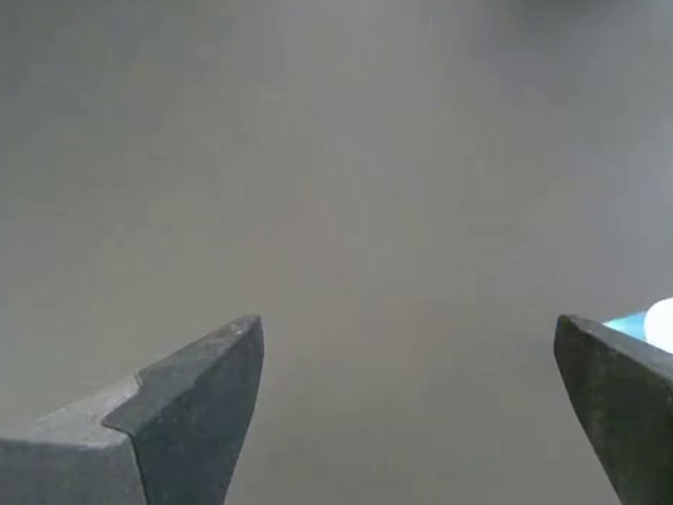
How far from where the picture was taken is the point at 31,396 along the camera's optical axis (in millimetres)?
202

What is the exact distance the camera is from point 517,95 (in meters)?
0.276

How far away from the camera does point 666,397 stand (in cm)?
6.8

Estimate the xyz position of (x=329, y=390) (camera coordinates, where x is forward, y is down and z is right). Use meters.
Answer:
(0.214, 0.063, -0.003)

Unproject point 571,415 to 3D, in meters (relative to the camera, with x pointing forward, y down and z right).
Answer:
(0.219, 0.078, 0.113)

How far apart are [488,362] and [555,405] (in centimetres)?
3.8

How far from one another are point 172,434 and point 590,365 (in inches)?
2.94

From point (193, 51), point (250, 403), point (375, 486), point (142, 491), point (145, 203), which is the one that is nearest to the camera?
point (142, 491)

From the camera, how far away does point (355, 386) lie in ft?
0.706

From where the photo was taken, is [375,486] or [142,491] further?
[375,486]

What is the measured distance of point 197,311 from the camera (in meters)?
0.220

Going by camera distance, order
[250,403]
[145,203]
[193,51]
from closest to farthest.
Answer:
[250,403]
[145,203]
[193,51]

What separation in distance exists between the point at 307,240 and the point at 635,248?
180 millimetres

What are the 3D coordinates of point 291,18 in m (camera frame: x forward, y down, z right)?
(0.277, -0.136, -0.026)

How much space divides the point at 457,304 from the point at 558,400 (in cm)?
6.7

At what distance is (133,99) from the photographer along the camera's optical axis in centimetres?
25.1

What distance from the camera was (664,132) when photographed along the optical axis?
10.95 inches

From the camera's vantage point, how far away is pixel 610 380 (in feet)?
0.266

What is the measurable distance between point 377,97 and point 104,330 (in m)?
0.183

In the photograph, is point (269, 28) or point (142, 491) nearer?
point (142, 491)

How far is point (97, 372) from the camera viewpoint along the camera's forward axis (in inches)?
8.18

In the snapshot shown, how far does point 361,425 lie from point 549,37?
261mm

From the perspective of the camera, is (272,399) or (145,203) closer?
(272,399)
